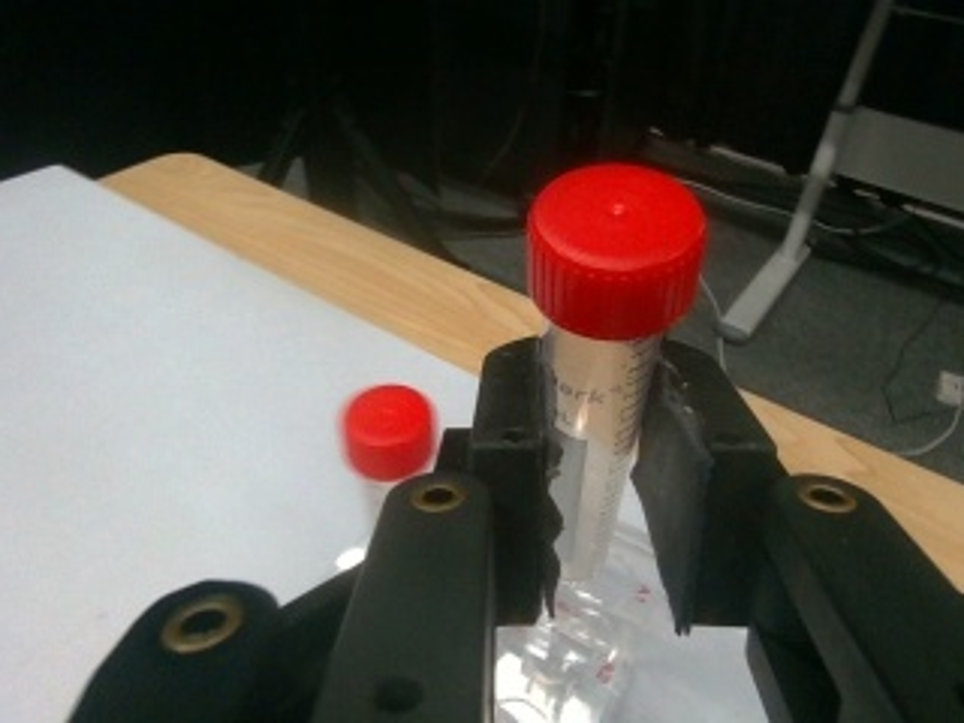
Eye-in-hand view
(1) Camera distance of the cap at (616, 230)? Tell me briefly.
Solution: Somewhere near 61 millimetres.
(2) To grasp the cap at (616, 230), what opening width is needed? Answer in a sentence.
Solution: I'd say 16 millimetres.
